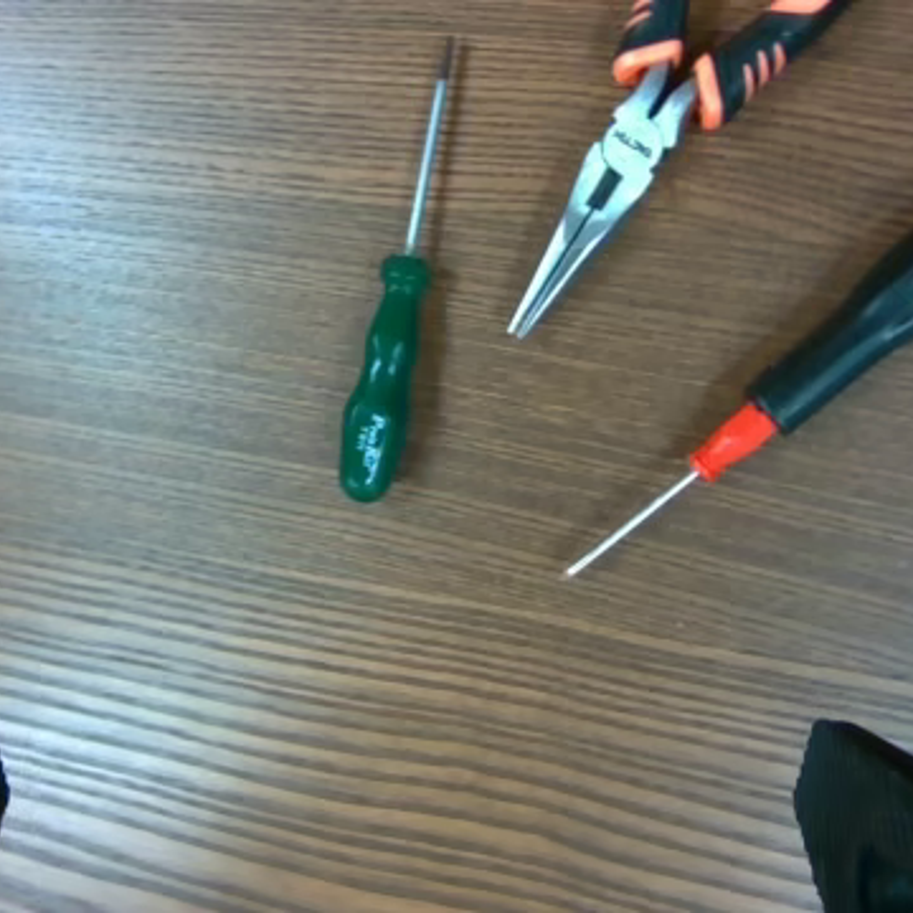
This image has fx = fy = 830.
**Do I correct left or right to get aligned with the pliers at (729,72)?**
right

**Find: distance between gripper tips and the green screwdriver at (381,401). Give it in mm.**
154 millimetres

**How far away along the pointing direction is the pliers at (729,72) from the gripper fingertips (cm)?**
16.5 centimetres

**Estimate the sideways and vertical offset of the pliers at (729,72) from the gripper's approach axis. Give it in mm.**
right: 86 millimetres; up: 73 millimetres

